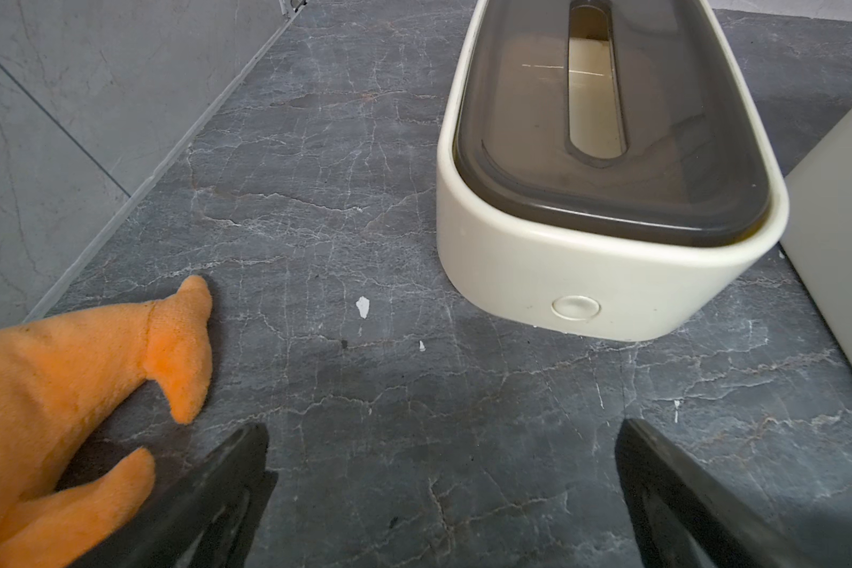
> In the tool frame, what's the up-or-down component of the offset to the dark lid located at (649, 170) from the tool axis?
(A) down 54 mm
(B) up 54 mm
(B) up 54 mm
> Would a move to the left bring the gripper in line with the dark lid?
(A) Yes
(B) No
(B) No
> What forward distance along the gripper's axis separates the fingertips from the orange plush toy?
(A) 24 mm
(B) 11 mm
(A) 24 mm
